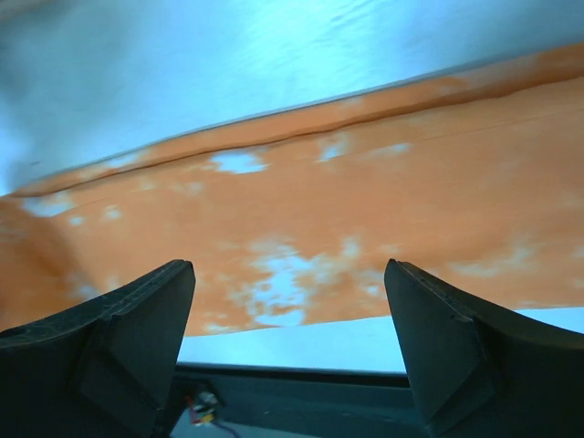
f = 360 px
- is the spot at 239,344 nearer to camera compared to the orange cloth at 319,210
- nope
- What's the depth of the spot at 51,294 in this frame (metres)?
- 0.410 m
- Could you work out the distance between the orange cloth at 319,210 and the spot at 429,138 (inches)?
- 3.8 in
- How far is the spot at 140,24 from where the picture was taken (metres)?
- 0.257 m
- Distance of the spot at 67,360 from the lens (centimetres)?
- 6.6 cm
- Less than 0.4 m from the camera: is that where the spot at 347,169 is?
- yep
